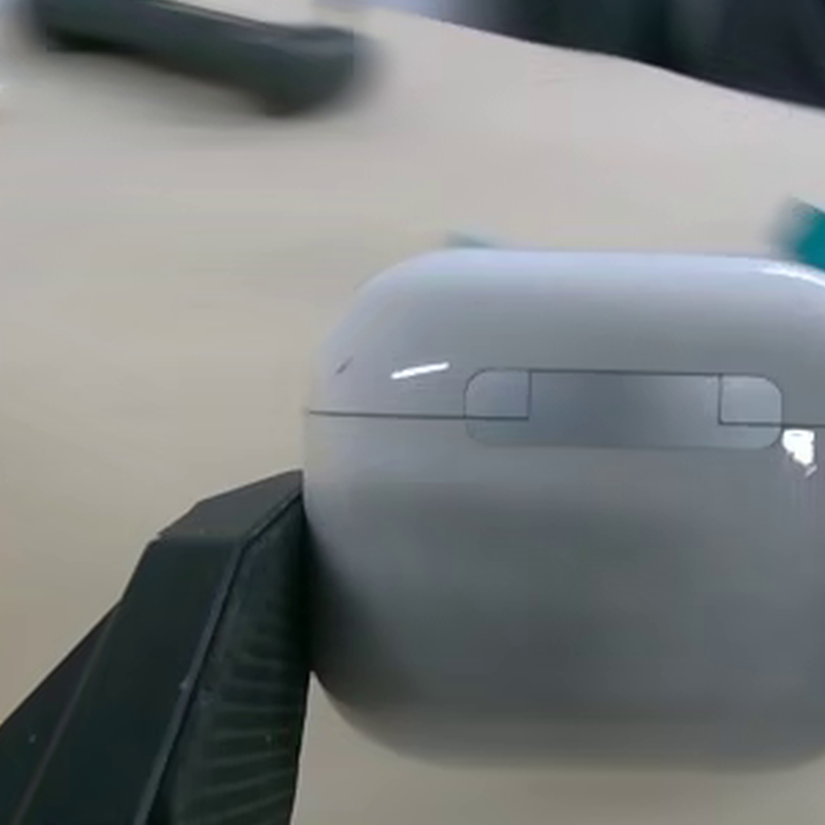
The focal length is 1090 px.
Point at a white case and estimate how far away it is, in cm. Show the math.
Pixel: (612, 481)
Endpoints: (602, 757), (617, 256)
Size in the image = sqrt((617 - 602)**2 + (757 - 256)**2) = 501 px
Actual size ~ 4.1 cm
Depth = focal length * actual size / size in the image = 1090 * 4.1 / 501 = 8.9 cm
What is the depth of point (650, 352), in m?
0.085
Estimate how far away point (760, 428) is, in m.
0.085
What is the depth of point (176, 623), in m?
0.070
